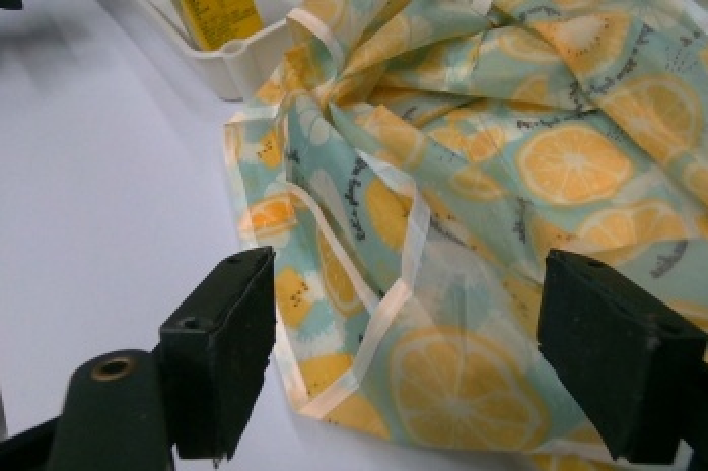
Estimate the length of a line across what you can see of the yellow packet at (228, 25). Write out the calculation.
Actual span ≈ 4.9 cm
Opposite edges: (185, 25), (262, 25)
Span in the image = 262 - 185 = 77 px
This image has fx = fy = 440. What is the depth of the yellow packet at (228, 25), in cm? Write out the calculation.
Depth = focal length * actual span / span in the image = 440 * 4.9 / 77 = 28.0 cm
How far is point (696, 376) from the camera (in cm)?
6.6
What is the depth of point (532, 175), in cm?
21.3
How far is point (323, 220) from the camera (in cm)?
18.5
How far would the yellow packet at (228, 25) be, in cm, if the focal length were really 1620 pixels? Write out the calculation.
Depth = focal length * actual span / span in the image = 1620 * 4.9 / 77 = 103.1 cm
